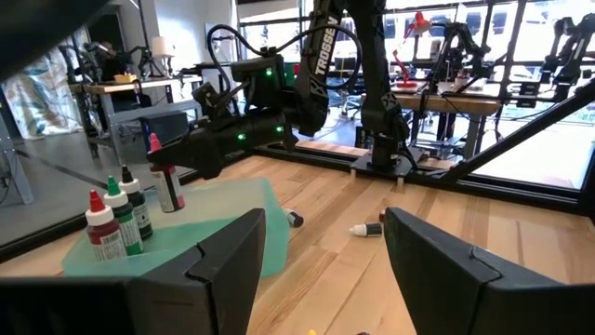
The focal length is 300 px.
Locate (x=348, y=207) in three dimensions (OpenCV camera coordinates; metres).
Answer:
(0.090, 0.069, 0.555)

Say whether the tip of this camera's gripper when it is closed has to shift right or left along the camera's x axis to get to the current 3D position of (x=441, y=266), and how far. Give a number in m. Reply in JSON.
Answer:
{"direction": "right", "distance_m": 0.023}

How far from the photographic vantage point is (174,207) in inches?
17.69

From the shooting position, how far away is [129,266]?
1.077 feet

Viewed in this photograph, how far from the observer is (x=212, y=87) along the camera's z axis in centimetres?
42.1

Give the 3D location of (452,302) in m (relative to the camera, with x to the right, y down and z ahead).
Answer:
(0.034, 0.029, 0.066)

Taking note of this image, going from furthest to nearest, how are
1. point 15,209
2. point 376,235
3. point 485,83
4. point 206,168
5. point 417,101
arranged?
point 15,209, point 485,83, point 417,101, point 376,235, point 206,168

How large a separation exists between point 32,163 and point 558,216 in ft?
14.560

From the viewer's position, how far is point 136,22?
3.716 metres

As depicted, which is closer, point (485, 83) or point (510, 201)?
point (510, 201)

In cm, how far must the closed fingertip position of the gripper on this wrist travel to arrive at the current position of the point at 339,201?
47.7

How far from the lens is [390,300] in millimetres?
345

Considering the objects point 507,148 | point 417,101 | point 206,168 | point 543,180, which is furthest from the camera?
point 417,101

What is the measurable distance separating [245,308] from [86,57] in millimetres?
3914

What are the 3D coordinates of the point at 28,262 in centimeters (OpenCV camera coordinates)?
(-38.7, 13.2, 42.6)

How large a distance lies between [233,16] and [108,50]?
243.9cm

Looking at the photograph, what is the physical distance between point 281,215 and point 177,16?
478.0 cm

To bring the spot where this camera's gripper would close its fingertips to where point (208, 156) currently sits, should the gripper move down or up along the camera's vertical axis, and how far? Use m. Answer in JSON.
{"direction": "up", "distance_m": 0.037}

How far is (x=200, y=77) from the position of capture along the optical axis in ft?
11.627

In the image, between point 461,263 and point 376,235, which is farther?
point 376,235

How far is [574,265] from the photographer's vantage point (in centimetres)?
39.4

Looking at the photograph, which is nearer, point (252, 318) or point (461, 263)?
point (461, 263)

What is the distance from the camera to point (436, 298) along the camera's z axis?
0.238 feet

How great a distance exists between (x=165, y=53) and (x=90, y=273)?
3566mm

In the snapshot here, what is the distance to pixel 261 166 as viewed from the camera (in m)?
0.774

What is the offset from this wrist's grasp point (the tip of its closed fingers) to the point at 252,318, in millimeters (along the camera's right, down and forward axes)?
(-61, 142, 217)

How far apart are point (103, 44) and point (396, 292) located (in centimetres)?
380.6
